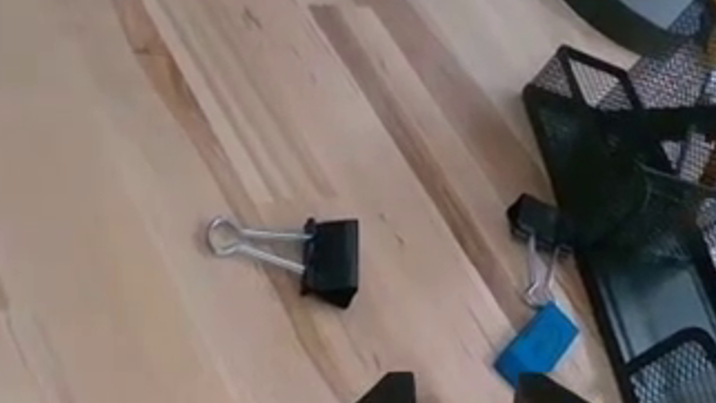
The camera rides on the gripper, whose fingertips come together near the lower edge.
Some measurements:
The lateral move that lines the hand up with the blue eraser at (539, 346) is 0.043m right.
The gripper's remaining advance to be level with the blue eraser at (539, 346) is 0.177m.
